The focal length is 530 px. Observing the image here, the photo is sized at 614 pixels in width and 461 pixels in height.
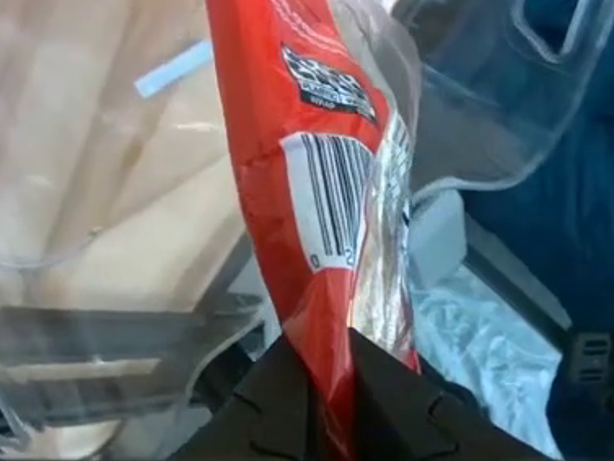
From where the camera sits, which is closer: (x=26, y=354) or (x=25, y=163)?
(x=25, y=163)

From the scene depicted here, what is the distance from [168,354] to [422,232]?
0.414 metres

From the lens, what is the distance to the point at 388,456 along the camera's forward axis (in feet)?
0.224

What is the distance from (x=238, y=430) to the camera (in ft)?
0.204

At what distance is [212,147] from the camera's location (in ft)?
0.855

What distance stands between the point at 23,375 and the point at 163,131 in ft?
0.454

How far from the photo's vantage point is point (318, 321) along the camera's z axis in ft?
0.270

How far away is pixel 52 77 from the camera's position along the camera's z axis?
7.39 inches

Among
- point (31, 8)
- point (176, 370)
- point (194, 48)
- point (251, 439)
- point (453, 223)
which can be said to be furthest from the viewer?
point (453, 223)

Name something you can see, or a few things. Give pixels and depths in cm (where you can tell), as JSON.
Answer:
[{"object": "red packet", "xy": [329, 385], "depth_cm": 8.0}, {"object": "barcode", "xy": [321, 217]}]

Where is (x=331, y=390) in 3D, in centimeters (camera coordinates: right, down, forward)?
(0.4, 2.4, 8.0)

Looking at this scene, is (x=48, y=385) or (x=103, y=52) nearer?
(x=103, y=52)

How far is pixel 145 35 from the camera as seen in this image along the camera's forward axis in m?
0.201

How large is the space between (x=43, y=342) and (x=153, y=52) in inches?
6.00

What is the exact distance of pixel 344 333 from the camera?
0.083 m

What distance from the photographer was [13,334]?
24.2 centimetres

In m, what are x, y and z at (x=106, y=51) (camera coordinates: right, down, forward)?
(-0.075, -0.067, 0.195)

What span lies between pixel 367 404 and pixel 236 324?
0.828 feet
